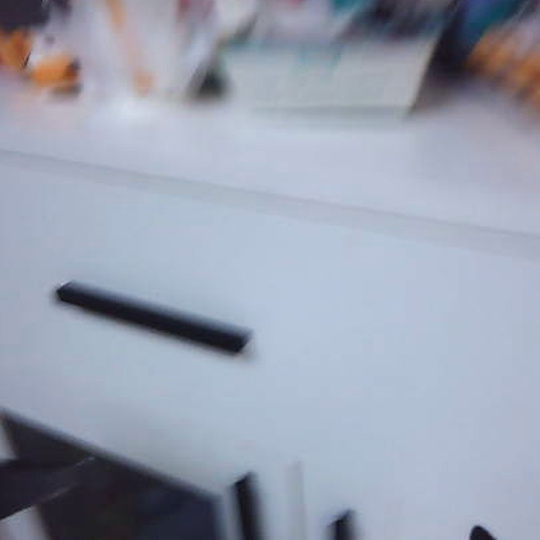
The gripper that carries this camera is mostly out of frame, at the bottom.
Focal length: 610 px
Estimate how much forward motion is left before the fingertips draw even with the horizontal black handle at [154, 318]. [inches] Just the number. 10
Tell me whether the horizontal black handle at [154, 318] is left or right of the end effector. left
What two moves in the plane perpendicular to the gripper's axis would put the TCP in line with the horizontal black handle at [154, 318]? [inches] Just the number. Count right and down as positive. [-3, 5]
